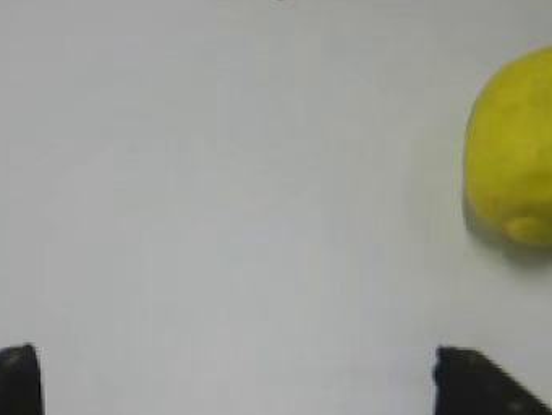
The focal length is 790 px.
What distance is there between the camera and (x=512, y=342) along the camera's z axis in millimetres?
329

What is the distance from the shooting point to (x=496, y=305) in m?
0.337

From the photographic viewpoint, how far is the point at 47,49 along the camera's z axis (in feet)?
1.351

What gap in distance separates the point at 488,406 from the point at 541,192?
218mm

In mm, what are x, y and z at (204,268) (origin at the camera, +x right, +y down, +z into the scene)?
(-32, 27, 351)

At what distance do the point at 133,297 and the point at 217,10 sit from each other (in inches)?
6.53

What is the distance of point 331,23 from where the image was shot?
0.413 metres

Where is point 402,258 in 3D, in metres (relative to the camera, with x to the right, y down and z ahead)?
(0.054, 0.022, 0.349)

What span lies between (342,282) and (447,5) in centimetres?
16.3

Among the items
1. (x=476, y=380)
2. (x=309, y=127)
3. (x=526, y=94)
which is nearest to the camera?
(x=476, y=380)

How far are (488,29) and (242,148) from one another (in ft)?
0.451

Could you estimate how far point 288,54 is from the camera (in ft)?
1.329

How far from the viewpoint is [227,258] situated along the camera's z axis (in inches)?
13.90

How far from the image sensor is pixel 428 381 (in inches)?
12.79

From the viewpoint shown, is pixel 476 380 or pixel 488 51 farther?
pixel 488 51

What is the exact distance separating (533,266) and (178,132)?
172 mm

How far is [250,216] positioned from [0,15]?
186 millimetres

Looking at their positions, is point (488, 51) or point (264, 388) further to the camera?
point (488, 51)

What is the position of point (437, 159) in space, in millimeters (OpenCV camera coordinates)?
(74, -22, 372)

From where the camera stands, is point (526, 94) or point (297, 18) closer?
point (526, 94)

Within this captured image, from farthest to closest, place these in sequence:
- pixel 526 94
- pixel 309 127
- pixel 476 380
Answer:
pixel 309 127
pixel 526 94
pixel 476 380

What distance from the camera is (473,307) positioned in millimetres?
337

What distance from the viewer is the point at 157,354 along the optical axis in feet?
1.093
